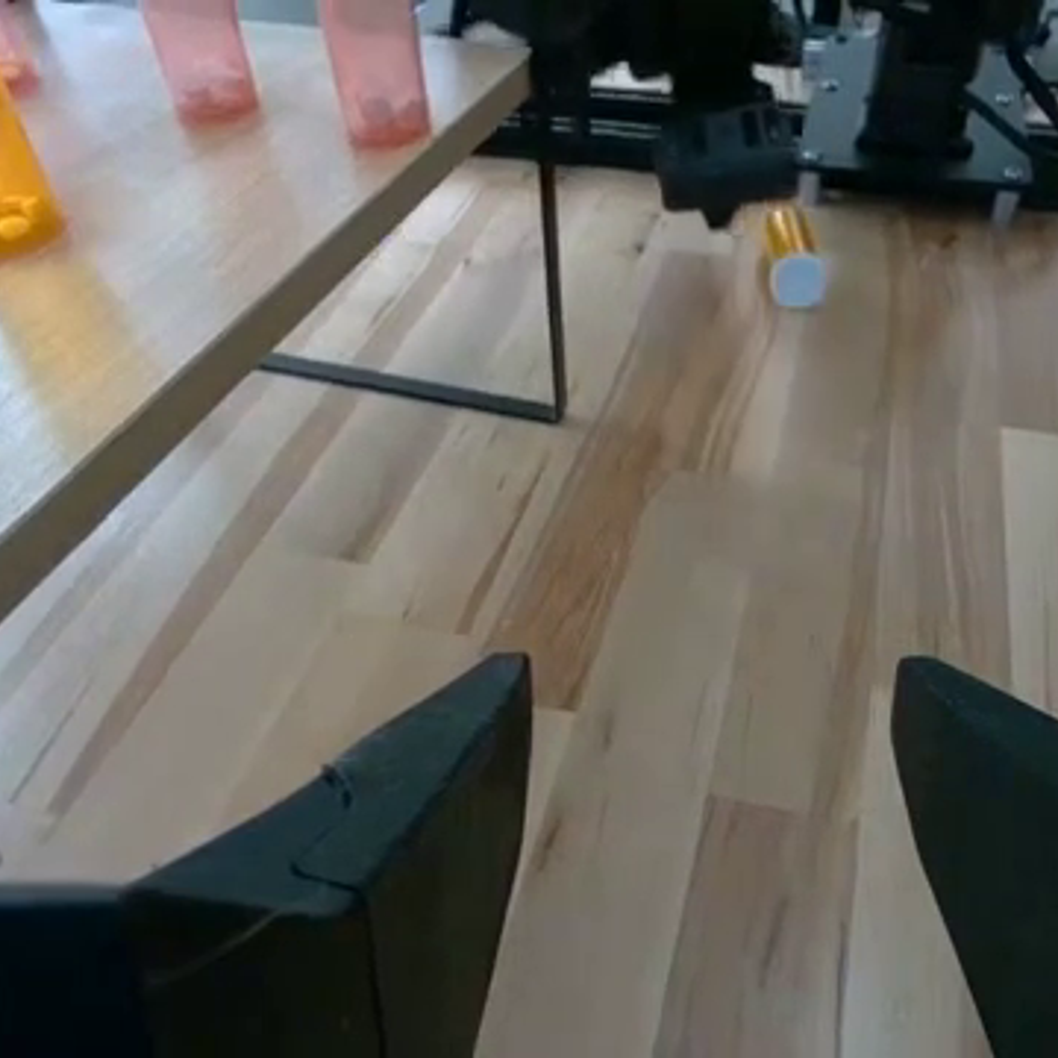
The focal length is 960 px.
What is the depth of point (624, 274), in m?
0.480
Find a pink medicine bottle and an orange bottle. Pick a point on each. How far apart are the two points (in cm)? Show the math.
Pink medicine bottle: pixel (360, 69), depth: about 23.8 cm
Orange bottle: pixel (1, 177), depth: about 20.8 cm
Gap in the image plane: about 8.0 cm
Depth gap = 23.8 - 20.8 = 3.0 cm
Straight-line distance = sqrt(gap in the image plane^2 + depth gap^2) = sqrt(8.0^2 + 3.0^2) = 8.5 cm
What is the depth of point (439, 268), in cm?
48.7
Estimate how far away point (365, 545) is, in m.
0.348
